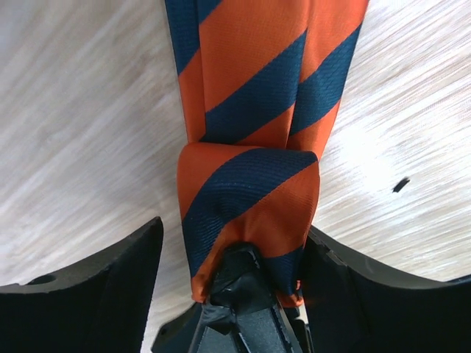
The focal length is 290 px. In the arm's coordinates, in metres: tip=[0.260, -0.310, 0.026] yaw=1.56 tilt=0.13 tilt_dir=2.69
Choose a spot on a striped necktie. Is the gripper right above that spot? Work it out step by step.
Striped necktie: at (262, 64)
Going straight down, the gripper lands at: (229, 213)
Gap right in the image ≈ 0.011 m
Gap up in the image ≈ 0.079 m
Image right, in the arm's axes = (cos(yaw), sin(yaw)) = (cos(1.56), sin(1.56)) = (0.011, 1.000)
Image up, in the arm's axes = (-sin(yaw), cos(yaw)) = (-1.000, 0.011)
Move = gap right * image right + gap up * image up = 0.011 * (0.011, 1.000) + 0.079 * (-1.000, 0.011) = (-0.079, 0.012) m
New position = tip + move = (0.260, -0.310) + (-0.079, 0.012) = (0.181, -0.298) m
Length of the move = sqrt((-0.079)^2 + 0.012^2) = 0.080 m
Lined up (within 0.02 m)? 0.080 >= 0.02, so no
